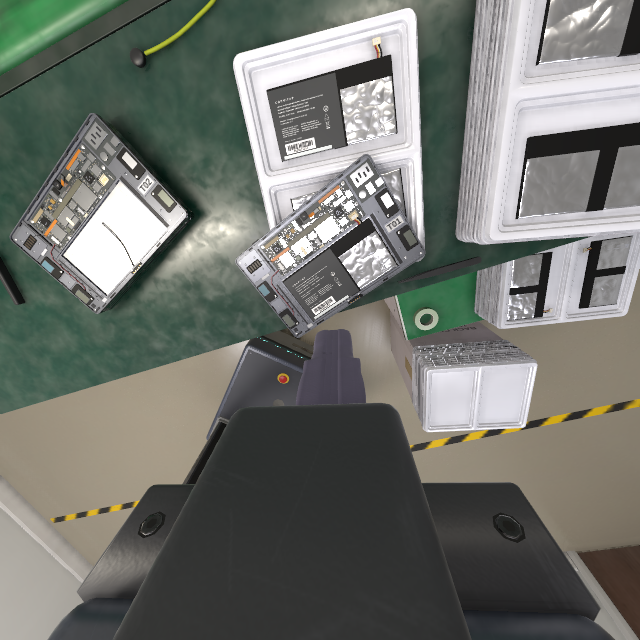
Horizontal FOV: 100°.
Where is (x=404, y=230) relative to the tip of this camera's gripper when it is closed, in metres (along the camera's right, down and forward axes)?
(0.110, -0.139, 0.203)

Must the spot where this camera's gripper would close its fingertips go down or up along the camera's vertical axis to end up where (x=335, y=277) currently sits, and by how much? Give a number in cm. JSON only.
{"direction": "up", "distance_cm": 7.8}

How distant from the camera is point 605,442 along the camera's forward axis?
1.405m

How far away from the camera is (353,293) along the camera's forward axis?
1.338 ft

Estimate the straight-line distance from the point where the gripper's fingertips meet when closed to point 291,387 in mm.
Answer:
963

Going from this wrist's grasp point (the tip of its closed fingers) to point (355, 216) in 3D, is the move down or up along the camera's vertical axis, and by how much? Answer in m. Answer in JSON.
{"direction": "up", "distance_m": 0.156}

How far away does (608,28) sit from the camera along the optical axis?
244 millimetres

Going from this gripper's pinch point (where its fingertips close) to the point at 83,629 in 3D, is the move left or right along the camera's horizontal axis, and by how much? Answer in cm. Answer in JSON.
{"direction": "left", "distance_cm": 4.3}

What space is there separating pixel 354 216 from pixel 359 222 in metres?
0.012

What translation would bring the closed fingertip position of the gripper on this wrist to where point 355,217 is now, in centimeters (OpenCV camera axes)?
(4.0, -15.5, 19.5)

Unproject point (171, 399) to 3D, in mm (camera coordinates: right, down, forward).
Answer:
(-827, 443, 1473)

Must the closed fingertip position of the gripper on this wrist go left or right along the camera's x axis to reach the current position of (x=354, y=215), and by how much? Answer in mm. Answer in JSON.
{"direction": "right", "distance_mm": 38}

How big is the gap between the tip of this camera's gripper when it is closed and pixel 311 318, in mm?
260

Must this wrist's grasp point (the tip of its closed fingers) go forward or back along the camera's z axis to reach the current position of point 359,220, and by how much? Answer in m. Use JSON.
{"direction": "forward", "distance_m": 0.200}

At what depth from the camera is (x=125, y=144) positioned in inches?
13.55

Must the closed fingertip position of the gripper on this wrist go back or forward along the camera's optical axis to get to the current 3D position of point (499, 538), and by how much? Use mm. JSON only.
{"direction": "back", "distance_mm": 122}

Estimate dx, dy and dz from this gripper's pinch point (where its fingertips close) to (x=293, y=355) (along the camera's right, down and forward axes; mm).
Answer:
(-120, 135, 942)

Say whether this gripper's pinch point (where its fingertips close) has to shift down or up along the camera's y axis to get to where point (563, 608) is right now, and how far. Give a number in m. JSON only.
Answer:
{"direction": "down", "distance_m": 0.027}
